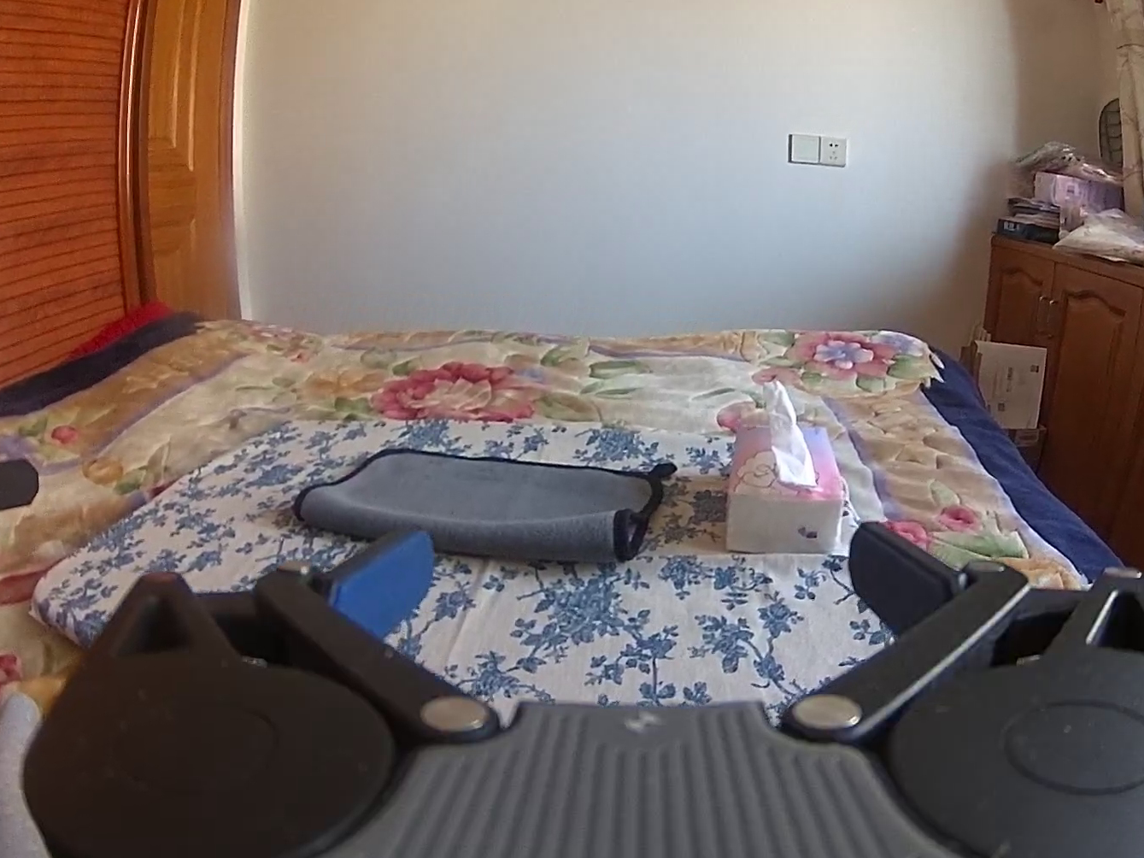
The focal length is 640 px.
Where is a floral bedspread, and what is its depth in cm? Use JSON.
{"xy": [106, 449], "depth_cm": 60.3}
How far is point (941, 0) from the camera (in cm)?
153.1
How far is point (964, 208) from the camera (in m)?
1.716
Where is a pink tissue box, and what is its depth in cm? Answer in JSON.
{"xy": [770, 514], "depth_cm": 47.6}
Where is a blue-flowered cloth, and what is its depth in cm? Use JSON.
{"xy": [694, 623], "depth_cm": 39.9}
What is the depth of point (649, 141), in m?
1.744
